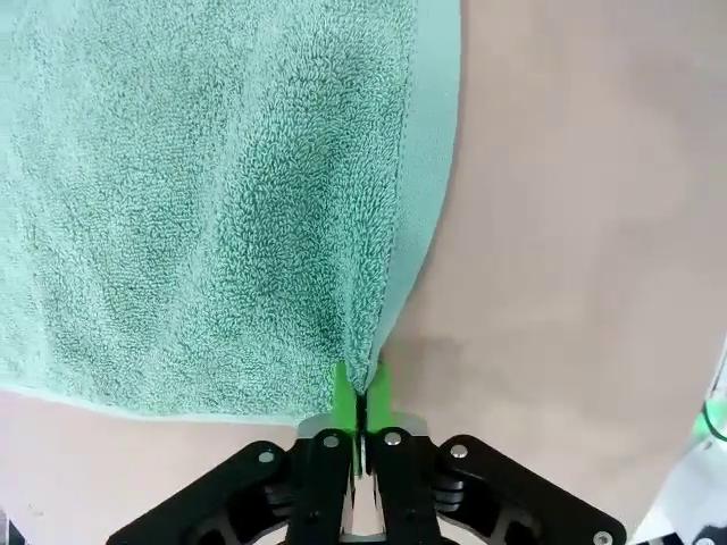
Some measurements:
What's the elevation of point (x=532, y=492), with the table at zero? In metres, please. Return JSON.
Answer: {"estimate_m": 0.075}
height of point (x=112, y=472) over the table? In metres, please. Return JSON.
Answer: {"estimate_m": 0.000}
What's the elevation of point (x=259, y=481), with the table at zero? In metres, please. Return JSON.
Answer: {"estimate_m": 0.072}
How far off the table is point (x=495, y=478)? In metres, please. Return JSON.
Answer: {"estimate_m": 0.069}
